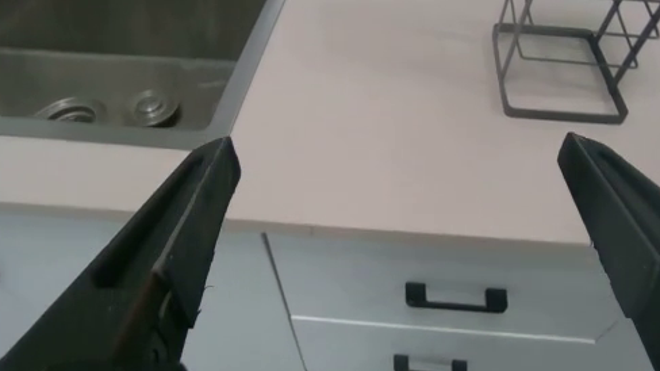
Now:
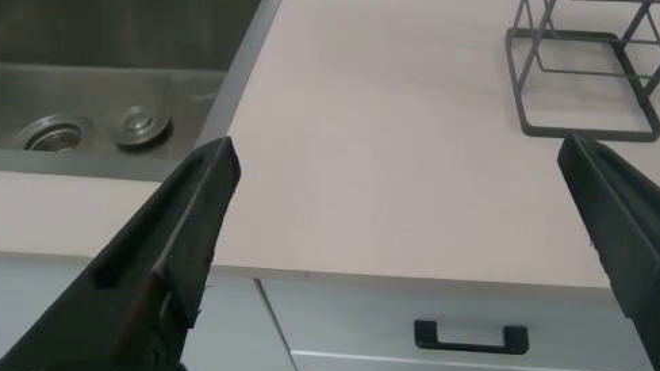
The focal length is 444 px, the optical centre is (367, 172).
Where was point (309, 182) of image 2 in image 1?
[313, 152]
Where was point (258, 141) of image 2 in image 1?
[268, 117]
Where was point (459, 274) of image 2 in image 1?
[445, 230]
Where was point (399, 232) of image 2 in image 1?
[393, 195]
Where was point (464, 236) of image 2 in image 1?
[450, 199]
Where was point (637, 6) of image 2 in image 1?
[609, 3]
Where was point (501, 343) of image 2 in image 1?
[482, 303]
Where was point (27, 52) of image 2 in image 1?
[42, 39]
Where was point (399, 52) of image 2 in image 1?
[395, 42]
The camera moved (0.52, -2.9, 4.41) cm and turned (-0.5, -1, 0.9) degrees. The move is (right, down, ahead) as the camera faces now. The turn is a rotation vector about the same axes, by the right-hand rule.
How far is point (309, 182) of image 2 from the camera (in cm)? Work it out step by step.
Same point in image 1: (313, 152)
Lens distortion: small
Corrected for the turn = (313, 152) rotated by (0.5, 1, -0.9) degrees = (320, 149)
Shift in y = 149 − 182 = -33 px
Pixels from centre = 149 − 172 = -23 px
Depth = (focal length × move down − pixels from centre × move ahead) ÷ shift = (444 × (-2.9) − (-23) × 4.41) ÷ (-33) = (-1287.6 − (-101.43)) ÷ (-33) = -1186.17 ÷ (-33) = 35.9 cm
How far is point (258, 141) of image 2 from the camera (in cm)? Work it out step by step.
Same point in image 1: (268, 117)
Lens distortion: small
Corrected for the turn = (268, 117) rotated by (0.5, 1, -0.9) degrees = (275, 115)
Shift in y = 115 − 141 = -26 px
Pixels from centre = 115 − 172 = -57 px
Depth = (focal length × move down − pixels from centre × move ahead) ÷ shift = (444 × (-2.9) − (-57) × 4.41) ÷ (-26) = (-1287.6 − (-251.37)) ÷ (-26) = -1036.23 ÷ (-26) = 39.9 cm
